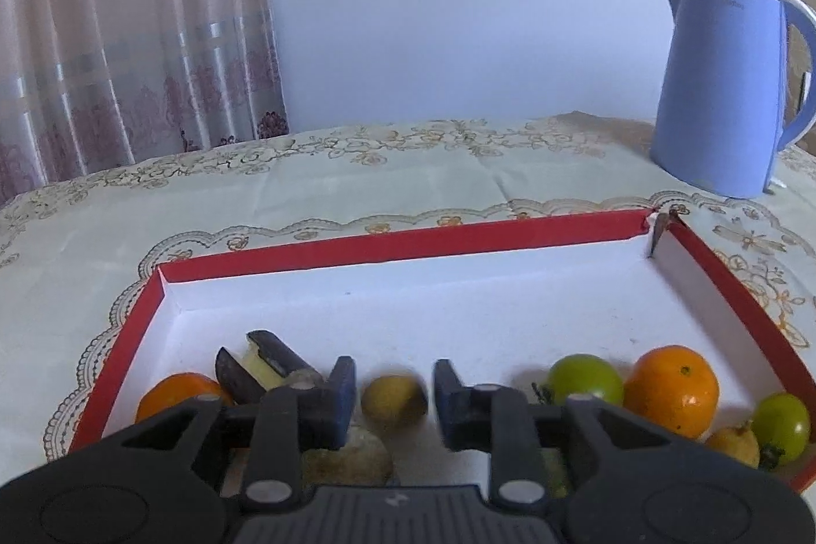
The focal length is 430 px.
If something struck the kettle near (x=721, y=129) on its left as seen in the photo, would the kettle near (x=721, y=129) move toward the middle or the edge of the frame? the edge
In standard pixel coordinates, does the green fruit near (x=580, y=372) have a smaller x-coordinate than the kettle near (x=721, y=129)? yes
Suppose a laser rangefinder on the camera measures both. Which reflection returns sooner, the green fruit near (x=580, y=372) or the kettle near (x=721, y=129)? the green fruit
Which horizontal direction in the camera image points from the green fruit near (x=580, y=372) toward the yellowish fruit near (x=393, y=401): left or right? left
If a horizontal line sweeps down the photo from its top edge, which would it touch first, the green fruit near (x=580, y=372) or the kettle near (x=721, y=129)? the kettle
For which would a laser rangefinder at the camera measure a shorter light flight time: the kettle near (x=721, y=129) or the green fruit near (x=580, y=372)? the green fruit
